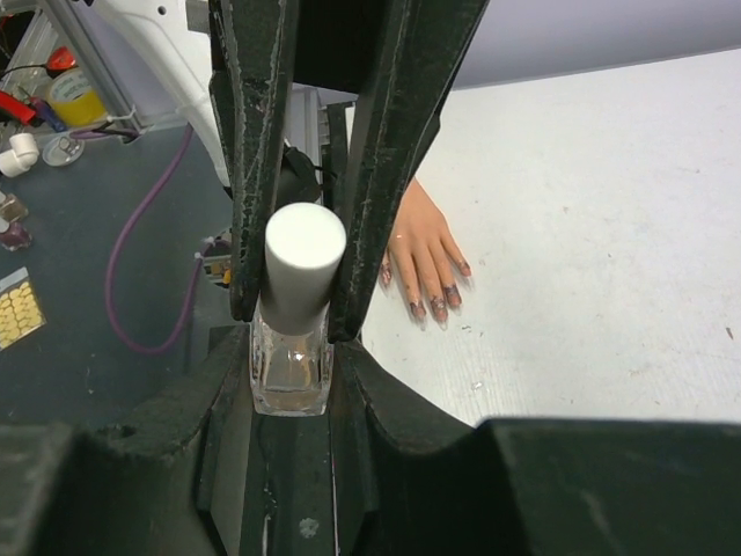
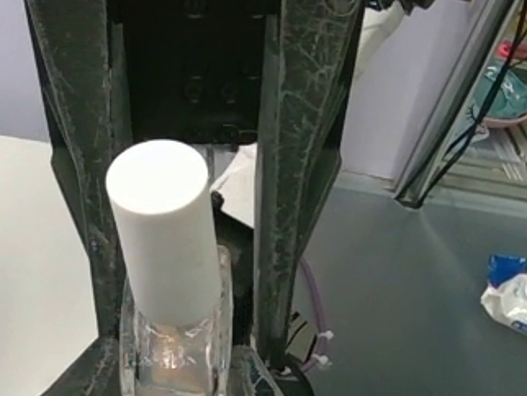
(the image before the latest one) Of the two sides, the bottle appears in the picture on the left.
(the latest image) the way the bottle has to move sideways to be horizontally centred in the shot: right.
